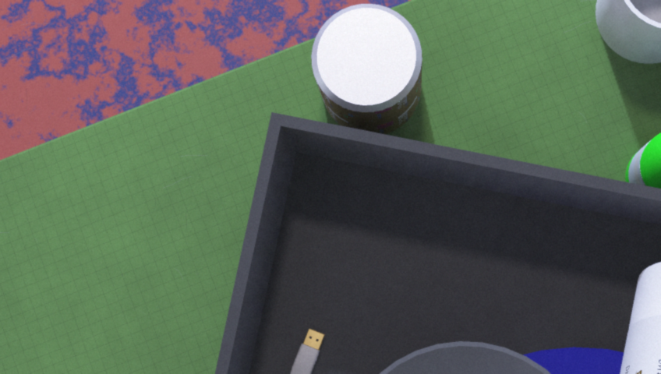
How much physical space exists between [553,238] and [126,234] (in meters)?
0.32

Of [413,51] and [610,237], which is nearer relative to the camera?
[413,51]

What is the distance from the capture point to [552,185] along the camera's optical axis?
34.31 inches

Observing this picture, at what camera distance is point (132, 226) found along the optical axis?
0.98 m

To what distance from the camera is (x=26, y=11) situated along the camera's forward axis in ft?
6.31

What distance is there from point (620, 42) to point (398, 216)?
20.4 centimetres

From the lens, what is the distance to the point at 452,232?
0.96m

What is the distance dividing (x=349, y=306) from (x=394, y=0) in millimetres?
997

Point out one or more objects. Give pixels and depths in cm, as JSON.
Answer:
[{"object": "can", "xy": [368, 68], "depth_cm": 87.5}]

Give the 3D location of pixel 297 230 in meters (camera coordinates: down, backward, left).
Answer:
(0.032, -0.972, 0.024)

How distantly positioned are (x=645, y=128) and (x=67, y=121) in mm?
1115

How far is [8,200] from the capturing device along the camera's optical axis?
992 millimetres

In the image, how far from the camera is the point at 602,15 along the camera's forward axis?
37.53 inches

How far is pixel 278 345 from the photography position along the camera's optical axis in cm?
96.2

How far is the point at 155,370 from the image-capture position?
0.97 meters

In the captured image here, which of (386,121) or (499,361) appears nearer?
(499,361)

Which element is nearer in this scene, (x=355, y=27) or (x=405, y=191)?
(x=355, y=27)

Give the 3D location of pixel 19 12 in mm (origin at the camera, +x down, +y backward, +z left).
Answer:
(-255, -1923, 454)
